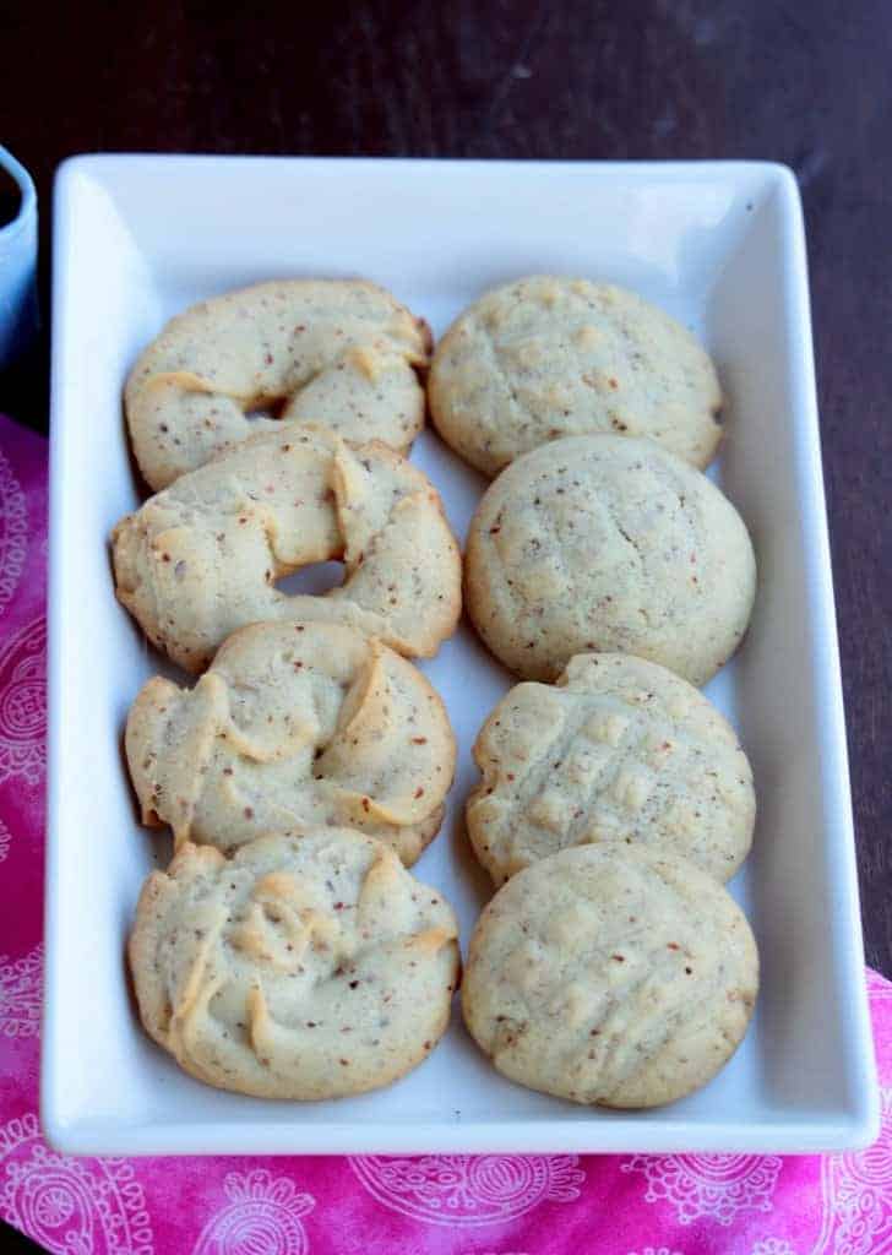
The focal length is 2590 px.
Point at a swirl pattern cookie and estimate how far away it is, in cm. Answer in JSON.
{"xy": [284, 532], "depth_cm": 53.6}
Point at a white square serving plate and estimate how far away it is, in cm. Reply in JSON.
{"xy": [765, 690], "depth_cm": 54.6}
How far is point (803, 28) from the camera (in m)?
0.657
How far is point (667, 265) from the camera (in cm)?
59.6
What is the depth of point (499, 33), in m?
0.649
